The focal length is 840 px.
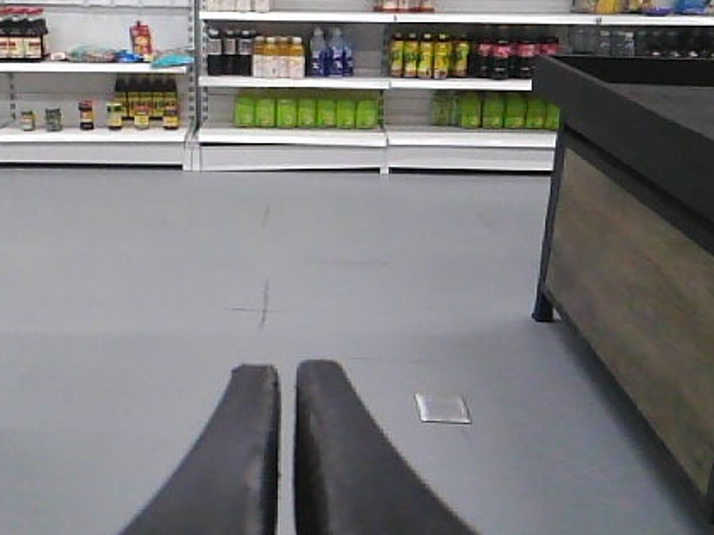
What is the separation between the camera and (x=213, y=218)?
3.225 meters

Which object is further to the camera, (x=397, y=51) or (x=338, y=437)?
(x=397, y=51)

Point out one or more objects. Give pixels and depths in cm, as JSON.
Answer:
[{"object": "white shelving", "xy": [505, 19], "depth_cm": 384.5}]

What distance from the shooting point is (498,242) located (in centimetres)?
311.3

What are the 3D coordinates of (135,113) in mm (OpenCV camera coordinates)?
(-1043, -727, 3862)

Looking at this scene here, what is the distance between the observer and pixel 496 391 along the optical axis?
2.103m

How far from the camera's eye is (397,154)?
390.3cm

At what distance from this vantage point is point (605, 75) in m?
2.212

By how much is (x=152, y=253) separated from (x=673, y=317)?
1.768 meters

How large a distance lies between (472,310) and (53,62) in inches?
92.03

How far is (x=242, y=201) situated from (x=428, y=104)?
3.951 feet

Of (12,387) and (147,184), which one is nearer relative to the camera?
(12,387)

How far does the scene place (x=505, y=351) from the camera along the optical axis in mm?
2297

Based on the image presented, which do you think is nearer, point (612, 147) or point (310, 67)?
point (612, 147)

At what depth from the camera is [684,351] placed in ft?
5.313

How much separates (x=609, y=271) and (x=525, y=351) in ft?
1.371

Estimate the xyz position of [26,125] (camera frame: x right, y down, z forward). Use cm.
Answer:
(-155.1, -66.7, 381.3)

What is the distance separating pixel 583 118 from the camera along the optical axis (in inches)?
74.41
